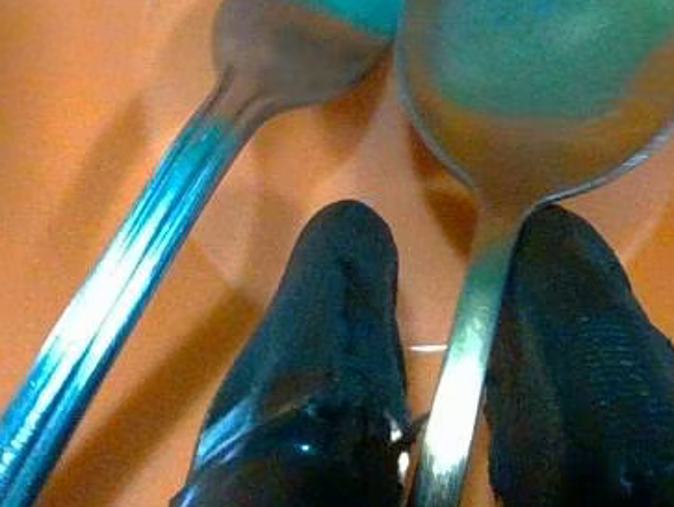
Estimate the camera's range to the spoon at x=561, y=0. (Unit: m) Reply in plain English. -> Along the camera's viewing axis, the spoon at x=561, y=0 is 0.104 meters out.
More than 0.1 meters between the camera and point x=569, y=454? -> nope
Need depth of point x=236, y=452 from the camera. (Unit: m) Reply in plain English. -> Relative to the camera, point x=236, y=452 sits at a depth of 0.064 meters.
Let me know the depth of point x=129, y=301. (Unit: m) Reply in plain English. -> Point x=129, y=301 appears at a camera distance of 0.099 meters.
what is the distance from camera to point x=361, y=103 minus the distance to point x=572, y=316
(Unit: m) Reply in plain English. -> How much farther point x=361, y=103 is than point x=572, y=316 from the camera: 0.050 meters.
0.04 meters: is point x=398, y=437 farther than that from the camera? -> yep
